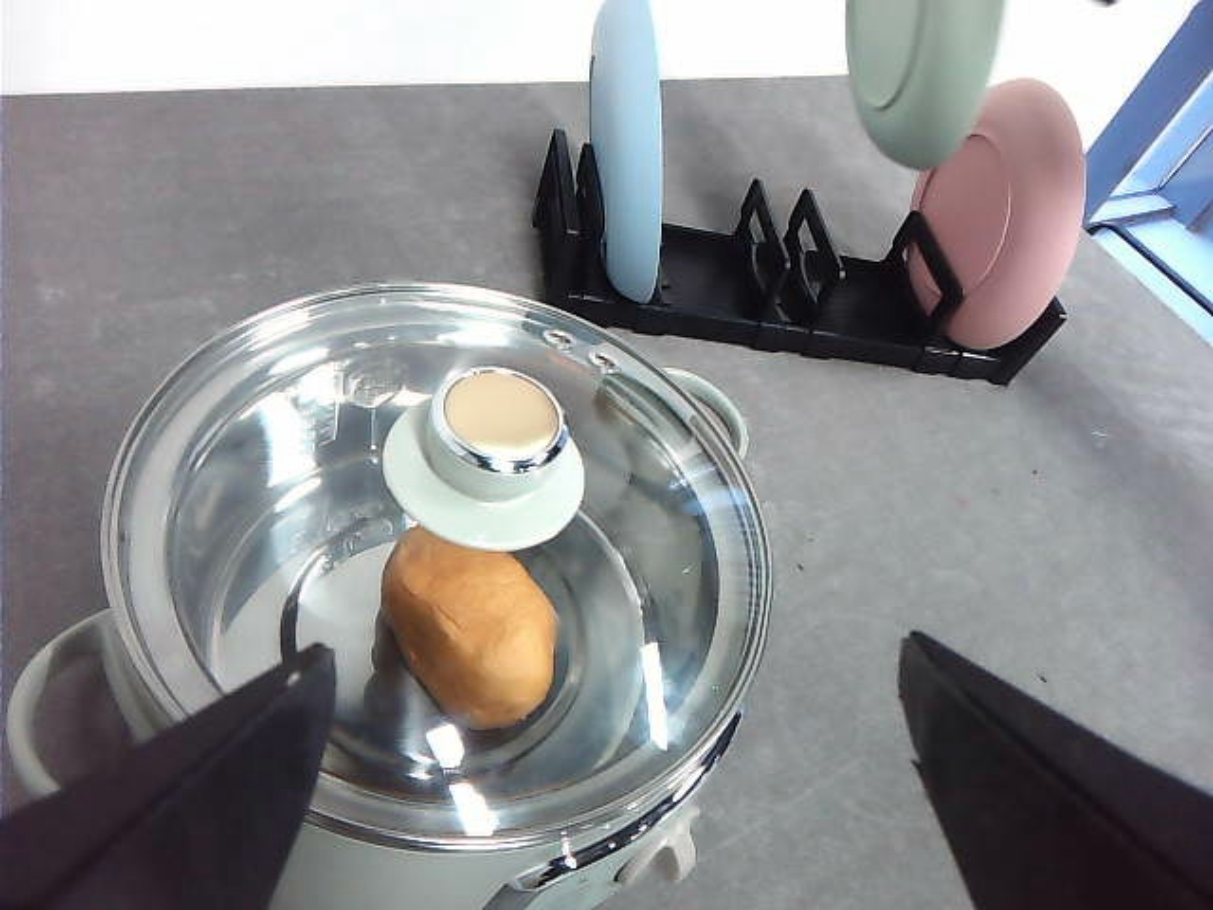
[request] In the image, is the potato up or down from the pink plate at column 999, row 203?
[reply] down
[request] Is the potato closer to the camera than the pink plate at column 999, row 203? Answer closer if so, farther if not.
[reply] closer
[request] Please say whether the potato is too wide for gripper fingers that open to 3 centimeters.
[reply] yes
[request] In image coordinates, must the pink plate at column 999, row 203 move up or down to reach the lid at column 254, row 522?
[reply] down
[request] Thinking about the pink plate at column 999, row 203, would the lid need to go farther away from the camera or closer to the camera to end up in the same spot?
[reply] farther
